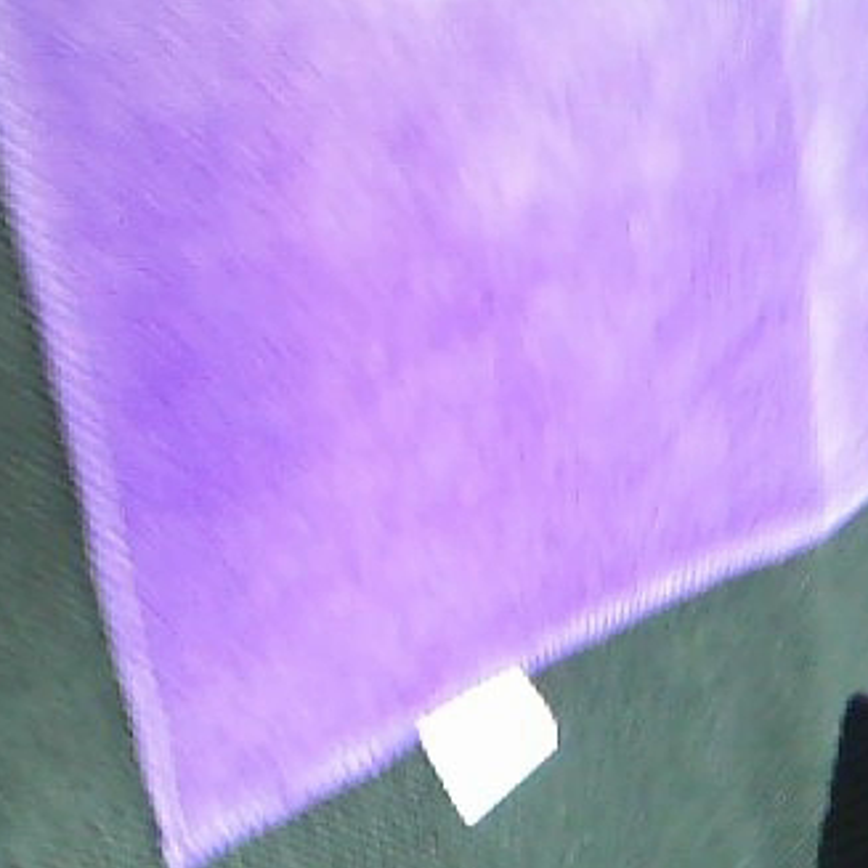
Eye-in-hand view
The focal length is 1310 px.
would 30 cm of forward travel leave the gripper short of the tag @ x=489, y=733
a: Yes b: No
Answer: b
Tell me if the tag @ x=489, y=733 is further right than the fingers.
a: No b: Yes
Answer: b
